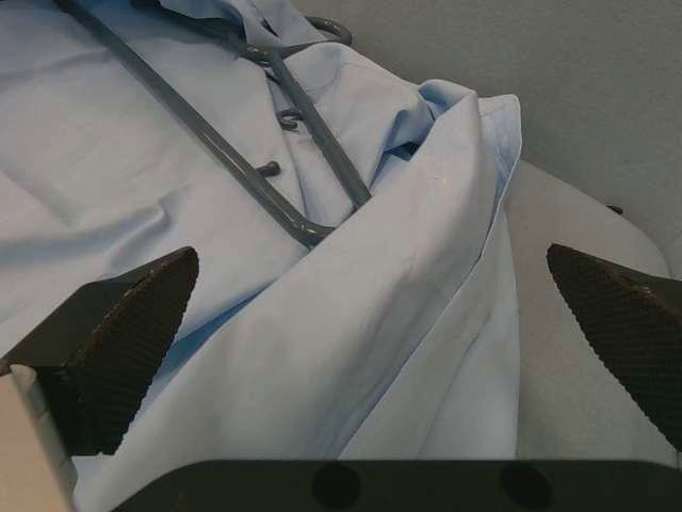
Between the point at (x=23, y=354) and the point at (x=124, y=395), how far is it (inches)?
0.9
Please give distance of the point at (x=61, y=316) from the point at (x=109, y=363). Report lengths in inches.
0.6
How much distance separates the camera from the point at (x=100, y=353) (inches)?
3.2
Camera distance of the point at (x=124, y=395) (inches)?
3.5
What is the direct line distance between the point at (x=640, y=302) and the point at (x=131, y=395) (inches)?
4.6
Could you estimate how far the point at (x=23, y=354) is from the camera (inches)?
3.0
